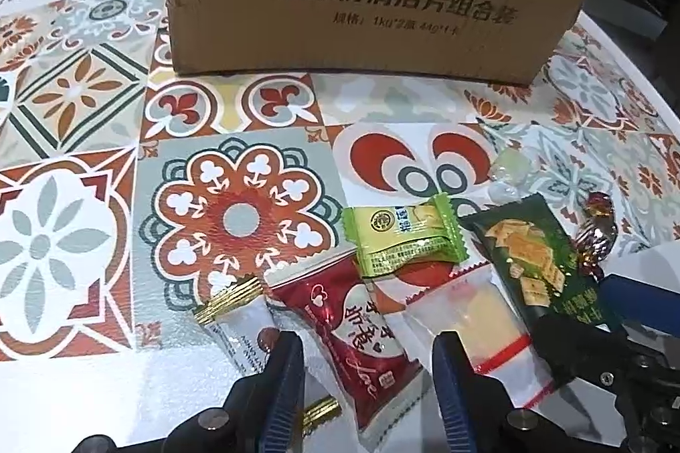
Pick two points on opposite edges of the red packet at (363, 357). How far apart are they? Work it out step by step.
Physical size ≈ 6.0 cm
Edge pixels: (307, 269), (401, 417)
Apparent size = √((401 − 307)² + (417 − 269)²) = 175 px
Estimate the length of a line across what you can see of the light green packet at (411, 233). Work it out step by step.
Physical size ≈ 4.4 cm
Edge pixels: (355, 244), (459, 225)
Apparent size = √((459 − 355)² + (244 − 225)²) = 106 px
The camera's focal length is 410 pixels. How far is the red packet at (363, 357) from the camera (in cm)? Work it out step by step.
Depth = focal length × physical size ÷ apparent size = 410 × 6.0 ÷ 175 = 14.1 cm
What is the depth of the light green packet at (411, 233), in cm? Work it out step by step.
Depth = focal length × physical size ÷ apparent size = 410 × 4.4 ÷ 106 = 17.0 cm
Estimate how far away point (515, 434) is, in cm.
7.3
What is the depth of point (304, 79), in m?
0.215
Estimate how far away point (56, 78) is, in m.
0.182
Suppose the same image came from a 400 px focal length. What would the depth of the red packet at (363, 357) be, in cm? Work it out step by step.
Depth = focal length × physical size ÷ apparent size = 400 × 6.0 ÷ 175 = 13.7 cm
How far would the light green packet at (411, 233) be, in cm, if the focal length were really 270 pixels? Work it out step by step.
Depth = focal length × physical size ÷ apparent size = 270 × 4.4 ÷ 106 = 11.2 cm
